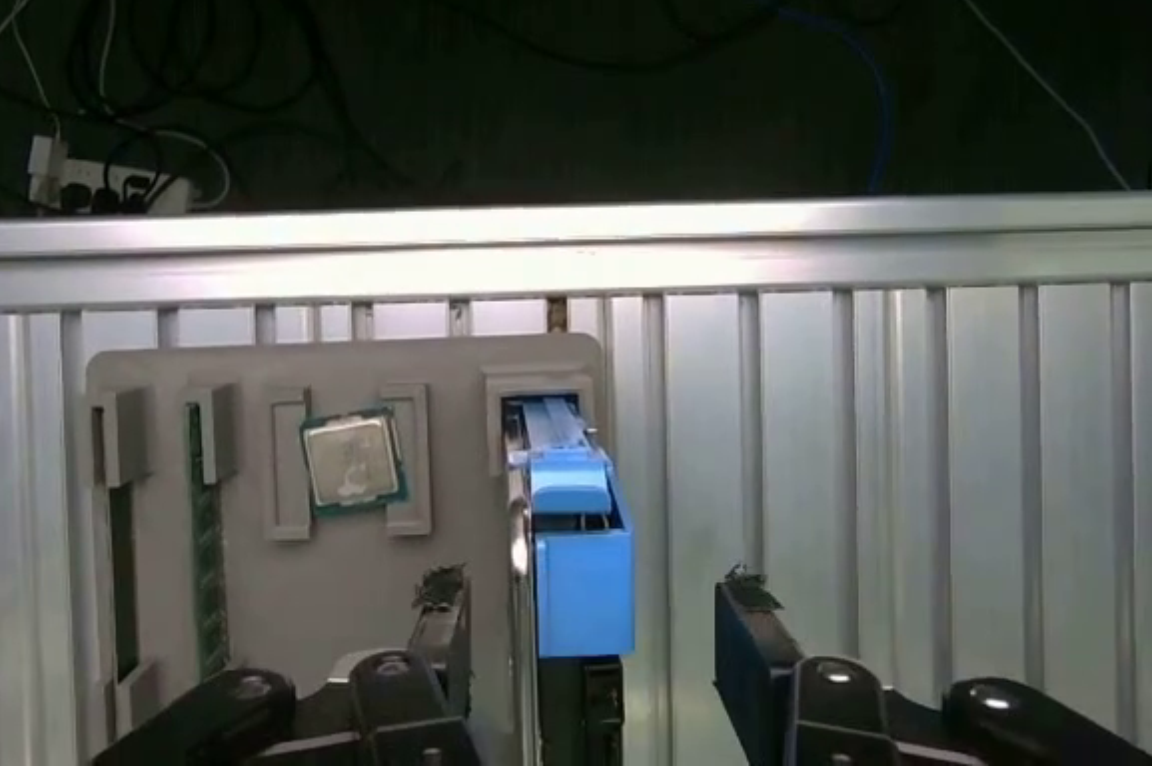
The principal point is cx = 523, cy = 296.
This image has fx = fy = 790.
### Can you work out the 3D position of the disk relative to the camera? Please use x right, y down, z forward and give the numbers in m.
(0.011, 0.054, 0.164)

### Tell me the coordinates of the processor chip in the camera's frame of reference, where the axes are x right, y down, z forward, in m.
(-0.066, 0.062, 0.301)

